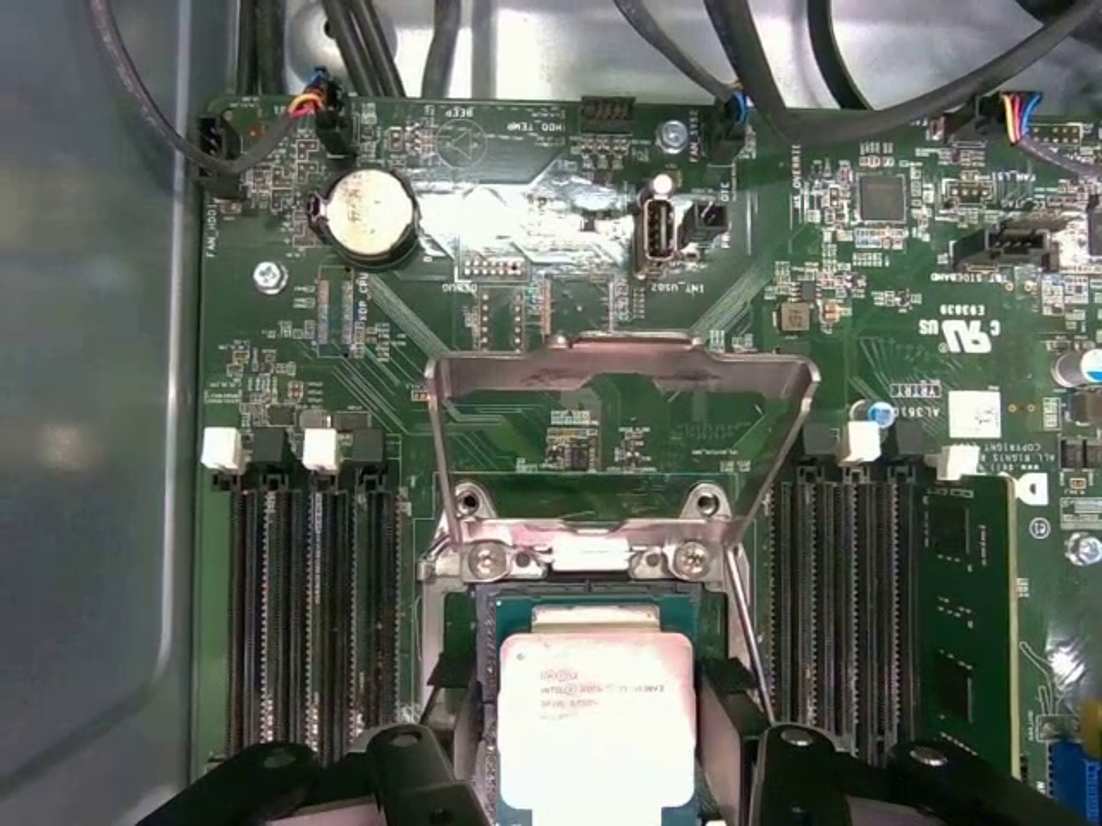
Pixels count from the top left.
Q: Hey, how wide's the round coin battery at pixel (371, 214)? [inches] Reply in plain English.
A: In reality, the round coin battery at pixel (371, 214) is 0.9 inches wide.
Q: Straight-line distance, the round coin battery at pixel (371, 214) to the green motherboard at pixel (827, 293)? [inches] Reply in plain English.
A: The distance separating the round coin battery at pixel (371, 214) and the green motherboard at pixel (827, 293) is roughly 4.3 inches.
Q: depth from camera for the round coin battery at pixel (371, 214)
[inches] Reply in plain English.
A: The scene depth at the round coin battery at pixel (371, 214) is 6.1 inches.
